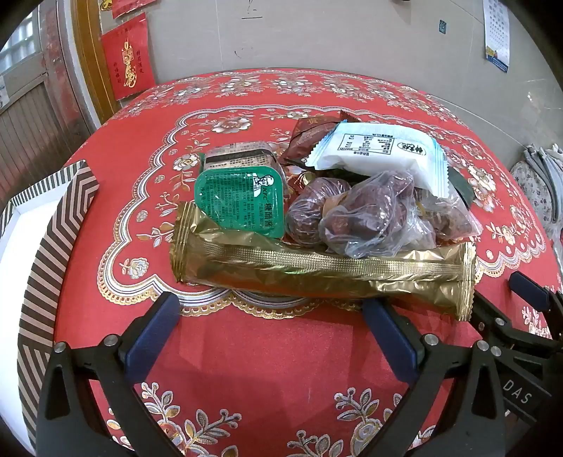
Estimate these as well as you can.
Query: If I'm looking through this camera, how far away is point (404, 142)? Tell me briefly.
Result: Measured from the camera, point (404, 142) is 9.6 centimeters away.
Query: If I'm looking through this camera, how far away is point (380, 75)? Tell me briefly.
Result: Measured from the camera, point (380, 75) is 44.6 centimeters away.
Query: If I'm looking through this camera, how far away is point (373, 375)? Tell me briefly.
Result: Measured from the camera, point (373, 375) is 8.6 centimeters away.
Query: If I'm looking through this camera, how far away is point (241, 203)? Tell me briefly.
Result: Measured from the camera, point (241, 203) is 12.3 centimeters away.
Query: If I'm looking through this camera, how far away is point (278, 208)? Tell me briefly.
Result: Measured from the camera, point (278, 208) is 12.6 centimeters away.
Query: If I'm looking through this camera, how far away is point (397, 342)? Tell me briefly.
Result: Measured from the camera, point (397, 342) is 6.8 centimeters away.
